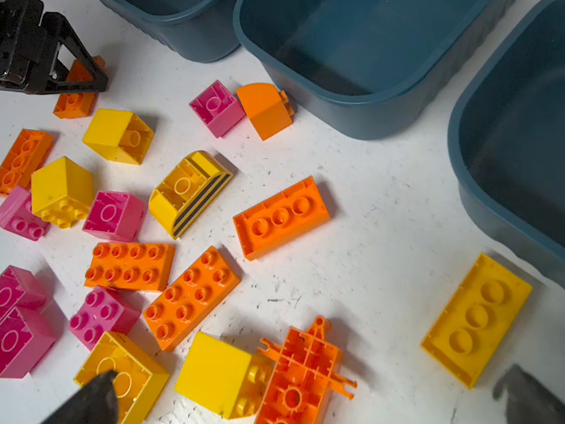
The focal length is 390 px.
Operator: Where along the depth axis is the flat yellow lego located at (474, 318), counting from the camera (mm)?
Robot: 221 millimetres
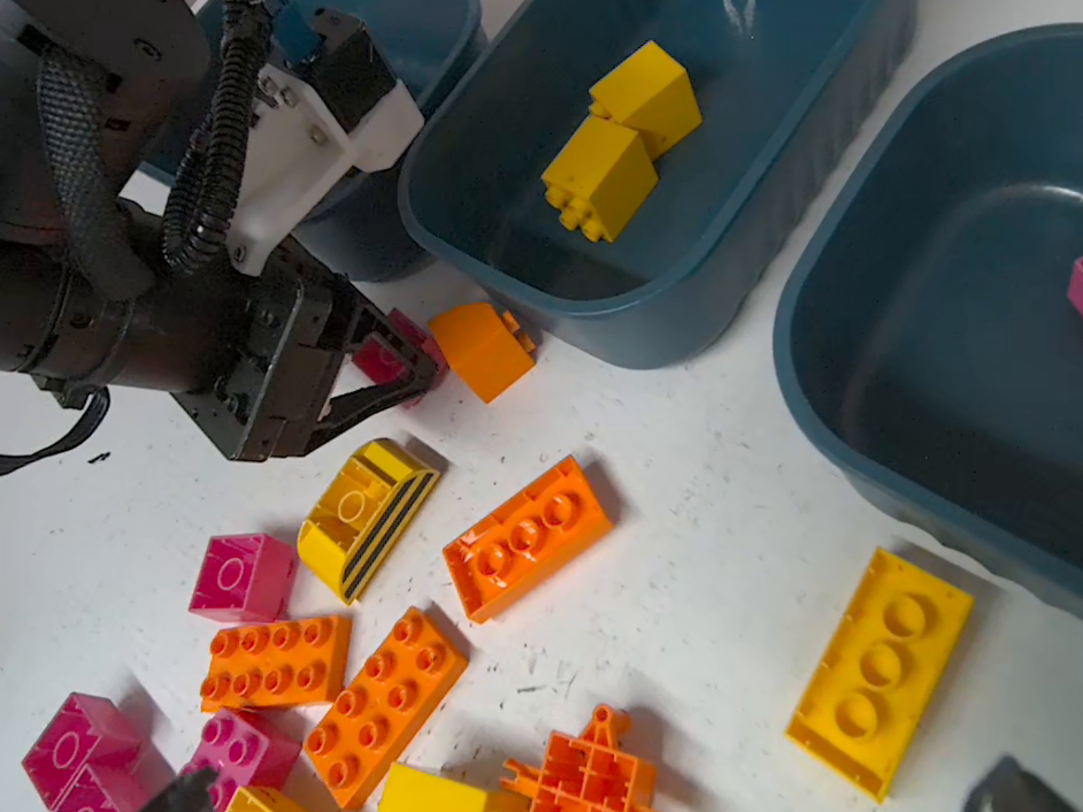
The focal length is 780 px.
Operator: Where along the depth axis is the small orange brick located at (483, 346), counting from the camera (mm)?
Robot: 333 millimetres
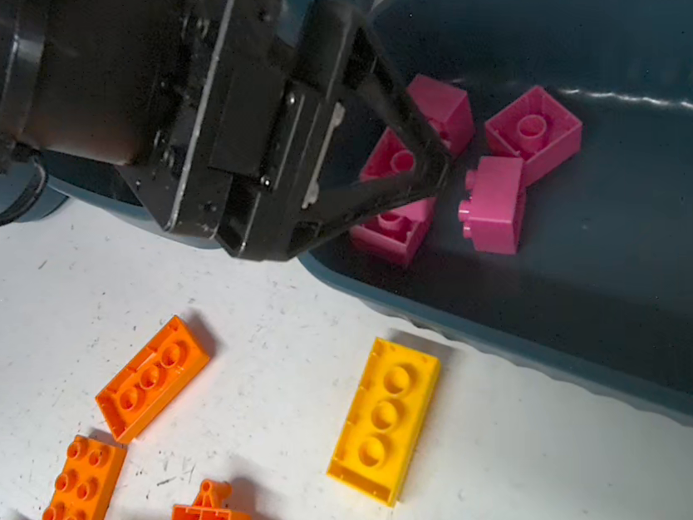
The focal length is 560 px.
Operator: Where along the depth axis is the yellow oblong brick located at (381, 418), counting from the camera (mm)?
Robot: 256 millimetres
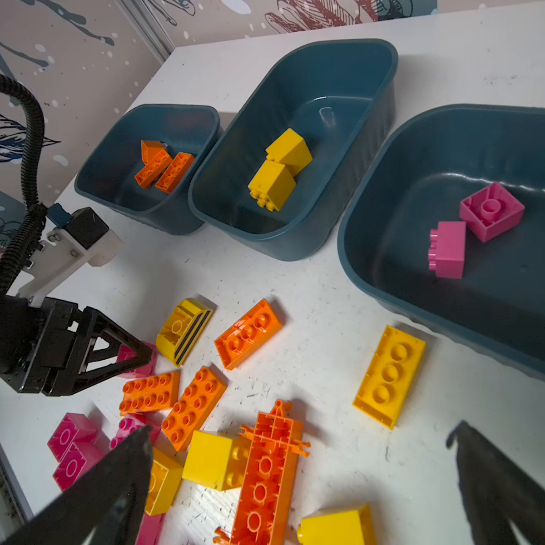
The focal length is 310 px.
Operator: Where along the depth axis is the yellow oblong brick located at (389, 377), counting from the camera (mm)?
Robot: 229 millimetres
